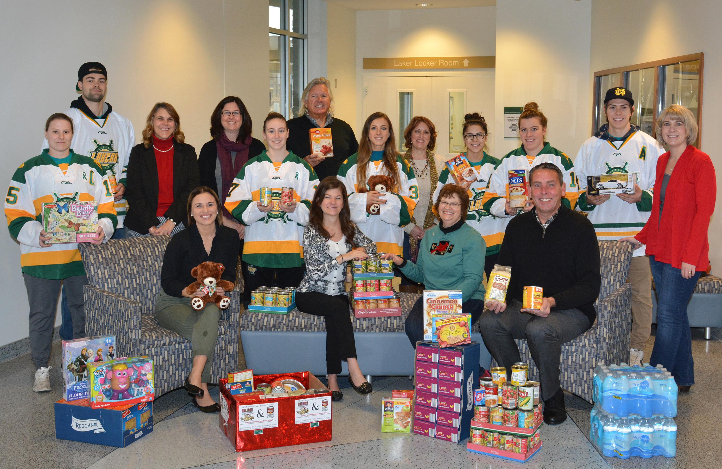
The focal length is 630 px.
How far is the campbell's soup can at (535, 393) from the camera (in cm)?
304.3
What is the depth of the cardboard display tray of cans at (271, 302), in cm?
387.9
